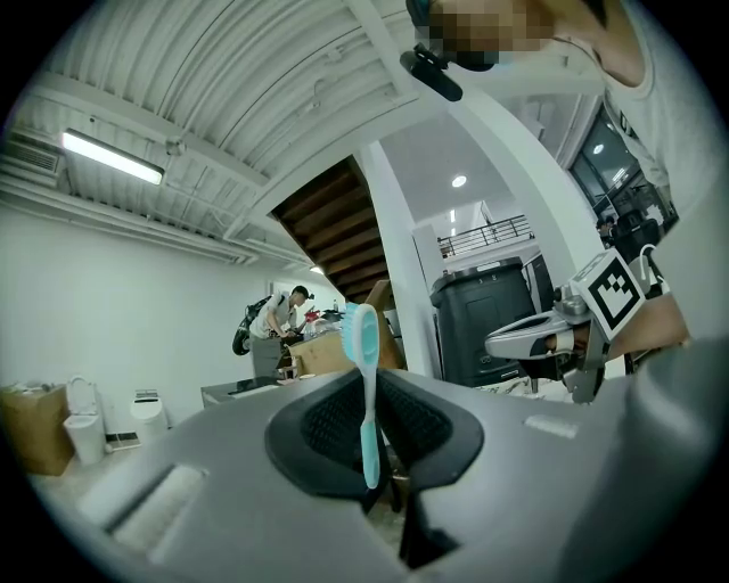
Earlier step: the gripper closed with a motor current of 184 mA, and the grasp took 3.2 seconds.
Question: I want to know how far the teal toothbrush at pixel (370, 444) is from the camera.
Answer: About 0.3 feet.

Question: Tell me whether the point at (337, 174) is closer to the camera than the point at (452, 187). Write 1 for yes and 0 for no.
Answer: 1

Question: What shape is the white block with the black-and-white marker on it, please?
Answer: Roughly a cube.

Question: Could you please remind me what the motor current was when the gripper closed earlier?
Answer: The motor current was 184 mA when the gripper closed.

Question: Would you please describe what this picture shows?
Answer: A fisheye view of a large indoor room shows a gripper with black fingertips and a teal and white toothbrush, with a person at the right, another person leaning over in the background, a wooden staircase and a dark bin.

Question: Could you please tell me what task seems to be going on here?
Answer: A gripper seems to be picking up or holding a toothbrush.

